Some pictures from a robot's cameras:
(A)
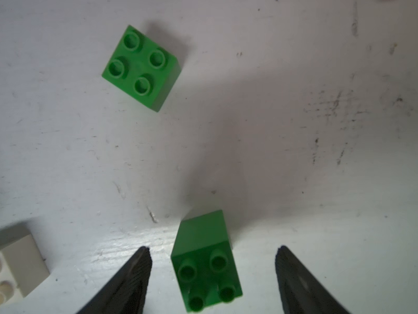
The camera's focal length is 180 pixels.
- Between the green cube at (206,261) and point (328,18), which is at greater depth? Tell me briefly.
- Point (328,18) sits farther back.
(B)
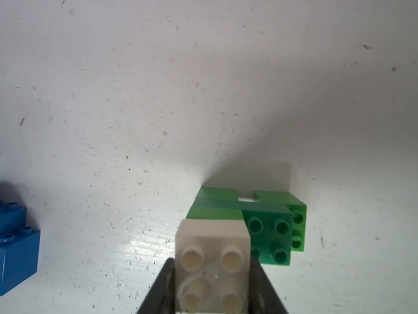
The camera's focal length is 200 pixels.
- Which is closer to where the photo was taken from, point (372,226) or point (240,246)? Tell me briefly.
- Looks like point (240,246).
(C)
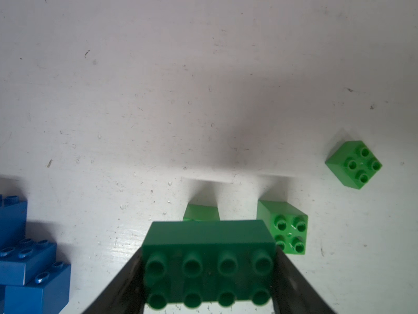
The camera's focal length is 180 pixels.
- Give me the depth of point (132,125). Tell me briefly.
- Roughly 17.9 centimeters.
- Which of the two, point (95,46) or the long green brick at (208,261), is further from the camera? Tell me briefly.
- Point (95,46) is further.
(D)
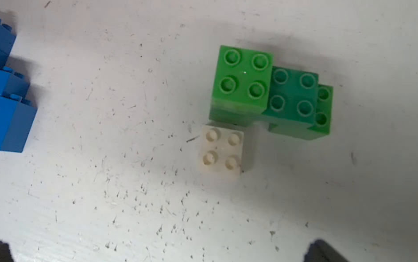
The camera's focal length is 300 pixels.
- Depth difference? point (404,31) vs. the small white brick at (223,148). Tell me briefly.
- Approximately 3.7 centimeters.
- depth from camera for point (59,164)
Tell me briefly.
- Approximately 24.5 centimeters.
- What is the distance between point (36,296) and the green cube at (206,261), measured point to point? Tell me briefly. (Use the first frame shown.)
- roughly 13.8 centimeters
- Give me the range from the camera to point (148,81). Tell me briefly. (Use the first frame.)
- Approximately 10.0 centimeters.
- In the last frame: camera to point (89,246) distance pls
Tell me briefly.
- Approximately 23.9 centimeters.
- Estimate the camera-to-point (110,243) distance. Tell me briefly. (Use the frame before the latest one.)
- It's 18.3 centimeters away.
